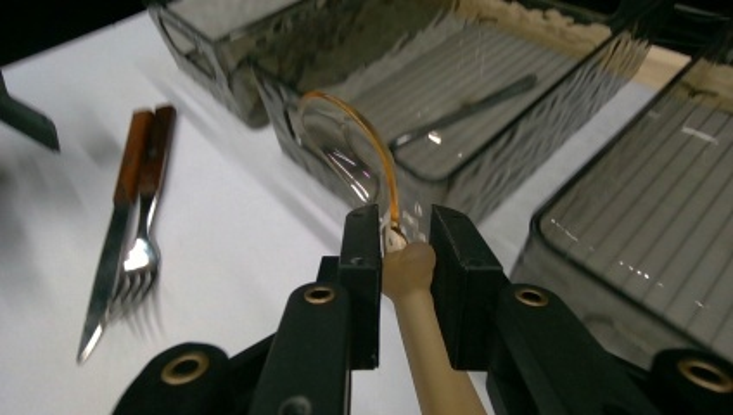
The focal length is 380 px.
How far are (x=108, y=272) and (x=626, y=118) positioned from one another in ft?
1.197

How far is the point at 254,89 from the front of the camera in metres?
0.278

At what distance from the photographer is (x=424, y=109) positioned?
296 millimetres

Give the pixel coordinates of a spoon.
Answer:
(407, 286)

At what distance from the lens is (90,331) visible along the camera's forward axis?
210 millimetres

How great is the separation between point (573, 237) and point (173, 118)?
0.312m

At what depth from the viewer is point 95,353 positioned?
203 millimetres

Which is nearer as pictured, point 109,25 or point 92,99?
point 92,99

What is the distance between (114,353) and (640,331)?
0.793 feet

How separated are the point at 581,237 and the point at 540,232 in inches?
4.12

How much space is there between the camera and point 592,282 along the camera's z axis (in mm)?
122

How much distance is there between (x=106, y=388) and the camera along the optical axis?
7.52 inches

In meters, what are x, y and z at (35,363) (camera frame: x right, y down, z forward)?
(-0.179, 0.085, 0.203)

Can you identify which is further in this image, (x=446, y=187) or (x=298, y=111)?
(x=298, y=111)

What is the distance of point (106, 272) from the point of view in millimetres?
230

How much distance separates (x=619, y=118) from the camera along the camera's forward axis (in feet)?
0.886

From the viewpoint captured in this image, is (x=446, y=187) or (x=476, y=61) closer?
(x=446, y=187)

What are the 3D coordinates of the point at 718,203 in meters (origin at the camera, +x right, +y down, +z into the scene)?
(0.208, -0.003, 0.221)
